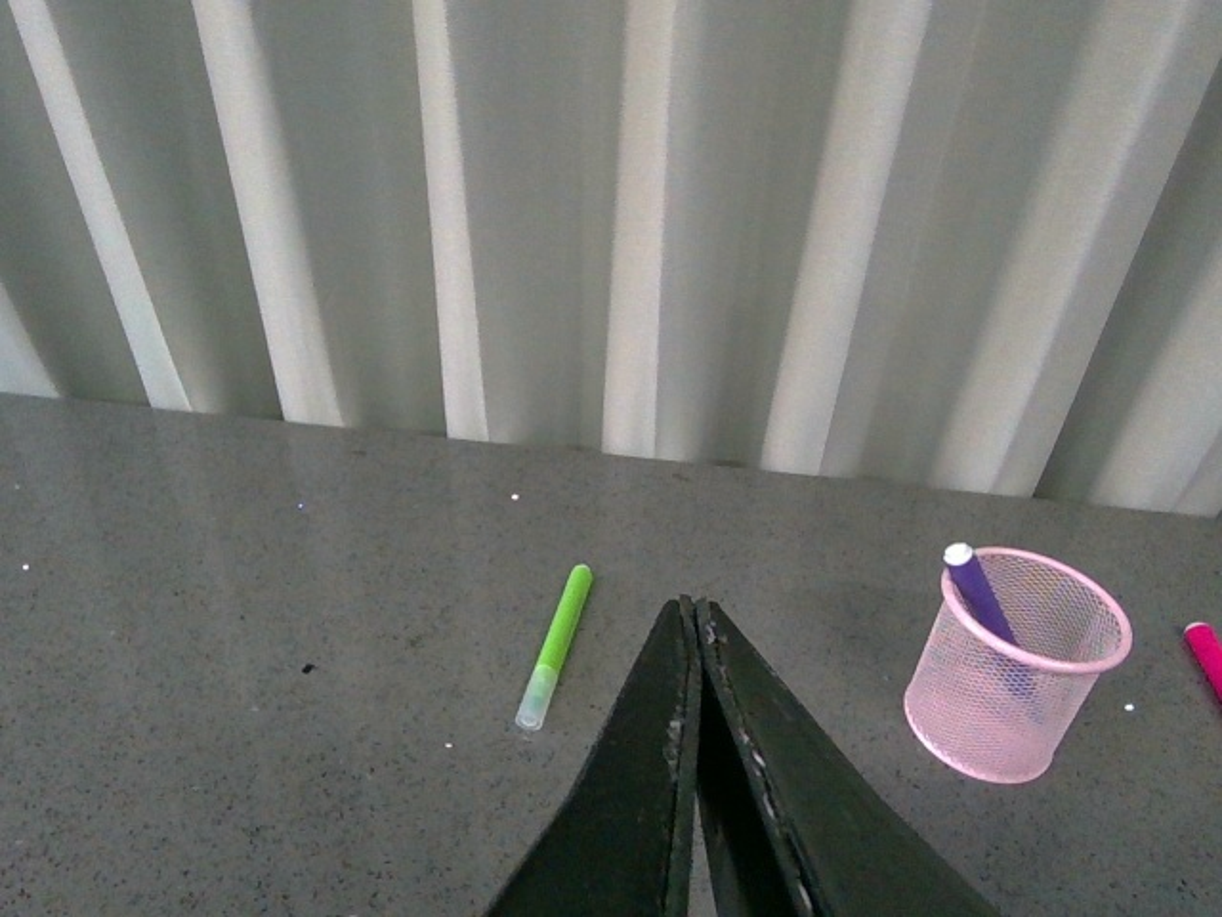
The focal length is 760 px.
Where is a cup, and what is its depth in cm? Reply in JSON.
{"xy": [990, 705], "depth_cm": 38.4}
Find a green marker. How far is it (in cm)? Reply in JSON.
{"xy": [537, 698], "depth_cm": 43.3}
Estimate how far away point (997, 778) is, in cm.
40.6
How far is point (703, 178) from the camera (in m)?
0.55
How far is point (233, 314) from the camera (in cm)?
68.6
